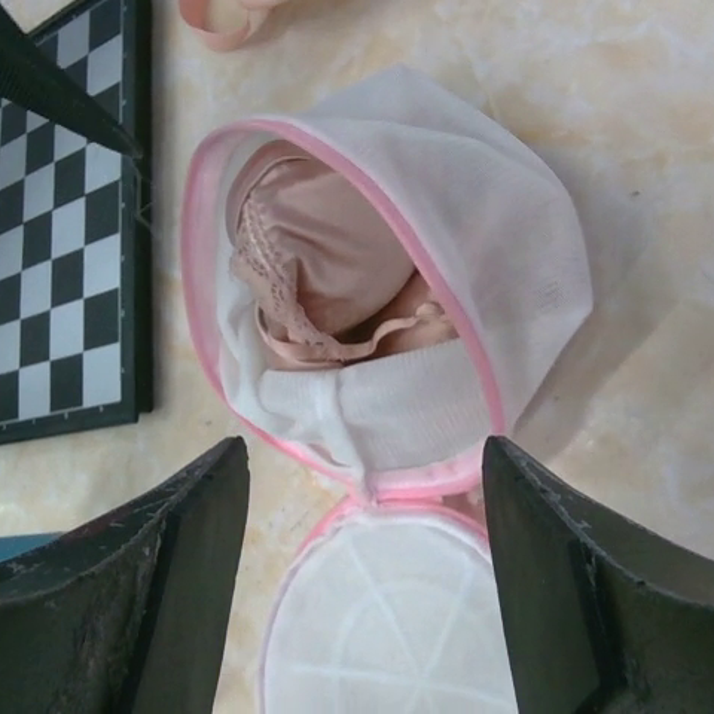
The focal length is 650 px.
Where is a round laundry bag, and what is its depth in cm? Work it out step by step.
Location: (388, 420)
Endpoints: (259, 433), (474, 108)
Span in the image = √((474 - 259)² + (433 - 108)²) = 390 px
True span ≈ 15.3 cm
Depth = focal length × true span / span in the image = 650 × 15.3 / 390 = 25.5 cm
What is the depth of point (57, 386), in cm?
41.8
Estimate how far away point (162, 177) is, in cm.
41.9
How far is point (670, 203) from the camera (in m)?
0.259
